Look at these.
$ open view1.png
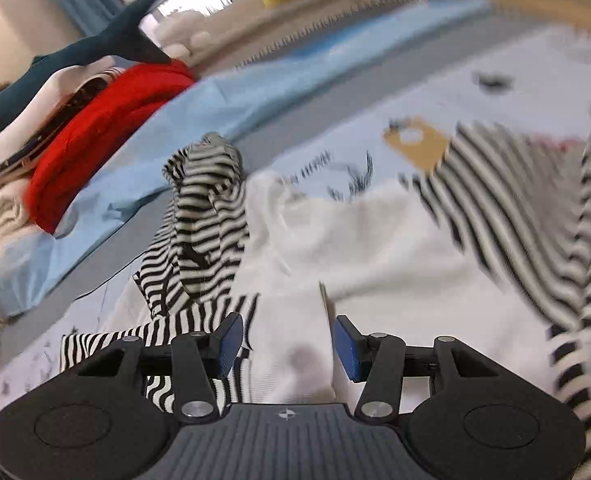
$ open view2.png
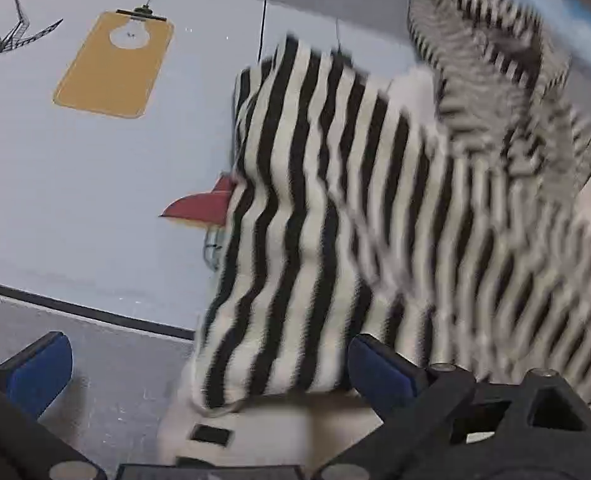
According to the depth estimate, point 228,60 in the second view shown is 322 millimetres from the camera.
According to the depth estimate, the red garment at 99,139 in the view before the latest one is 576 millimetres from the camera.
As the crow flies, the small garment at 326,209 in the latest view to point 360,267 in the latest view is 31 millimetres.
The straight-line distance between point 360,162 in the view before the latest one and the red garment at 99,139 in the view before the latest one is 595 millimetres.
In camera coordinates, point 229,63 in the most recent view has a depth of 320 millimetres.
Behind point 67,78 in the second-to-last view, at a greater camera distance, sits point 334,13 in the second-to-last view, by 373 millimetres.
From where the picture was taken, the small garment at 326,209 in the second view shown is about 216 millimetres away.
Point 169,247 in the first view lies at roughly 365 millimetres from the camera.
